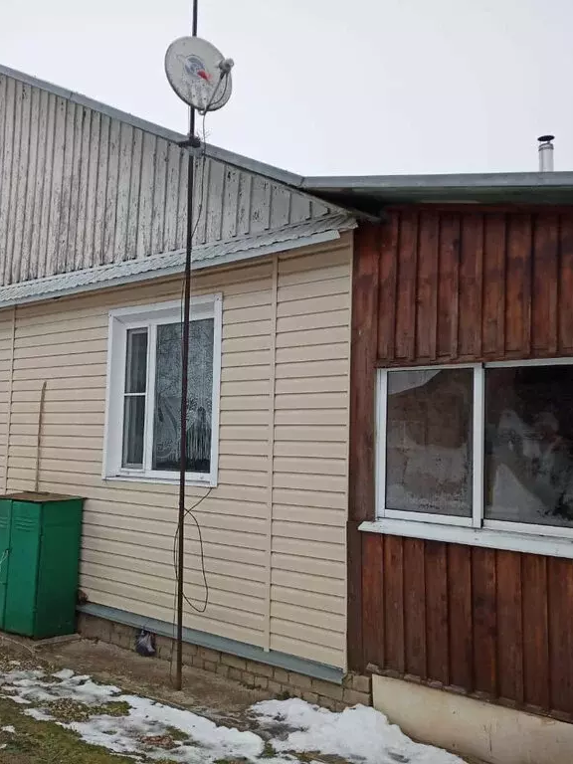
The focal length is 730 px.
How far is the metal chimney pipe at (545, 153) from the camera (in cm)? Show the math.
Edges: (546, 134), (546, 172)
Actual span ≈ 35.5 cm
Apparent span = 172 - 134 = 38 px
Depth = focal length × actual span / apparent span = 730 × 35.5 / 38 = 682.0 cm
